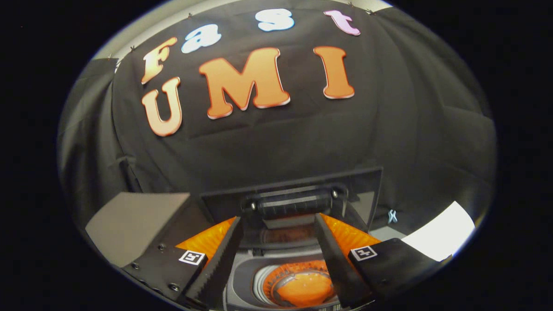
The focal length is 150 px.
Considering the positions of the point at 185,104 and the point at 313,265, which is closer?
the point at 313,265

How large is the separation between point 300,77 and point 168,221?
0.718m

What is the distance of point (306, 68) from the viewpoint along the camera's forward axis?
566 millimetres

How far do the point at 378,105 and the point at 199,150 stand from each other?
949 millimetres

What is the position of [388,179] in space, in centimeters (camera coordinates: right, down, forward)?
(68.6, 16.3, 73.5)

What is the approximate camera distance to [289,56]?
1.799ft

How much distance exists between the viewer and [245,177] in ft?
2.426

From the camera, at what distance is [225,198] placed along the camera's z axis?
26.7cm

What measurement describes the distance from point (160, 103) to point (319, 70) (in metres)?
0.851

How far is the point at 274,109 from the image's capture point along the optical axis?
628mm

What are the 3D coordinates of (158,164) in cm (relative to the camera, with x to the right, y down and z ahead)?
(-75.7, 6.2, 76.3)

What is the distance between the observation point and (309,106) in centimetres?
62.2

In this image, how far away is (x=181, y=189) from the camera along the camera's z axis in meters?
0.811

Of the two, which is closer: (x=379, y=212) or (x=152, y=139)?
(x=152, y=139)

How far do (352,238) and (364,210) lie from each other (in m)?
0.248

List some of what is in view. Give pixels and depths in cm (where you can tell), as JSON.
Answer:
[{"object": "clothes", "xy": [306, 288]}, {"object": "tan flat board", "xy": [131, 219]}, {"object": "washing machine", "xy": [243, 289]}, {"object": "black handle bar", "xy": [290, 203], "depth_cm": 25.1}, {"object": "tiny pale clip", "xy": [392, 216], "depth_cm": 80.3}]

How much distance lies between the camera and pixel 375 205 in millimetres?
274

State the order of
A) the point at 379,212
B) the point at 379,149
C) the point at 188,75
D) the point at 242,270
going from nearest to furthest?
the point at 242,270 < the point at 188,75 < the point at 379,149 < the point at 379,212
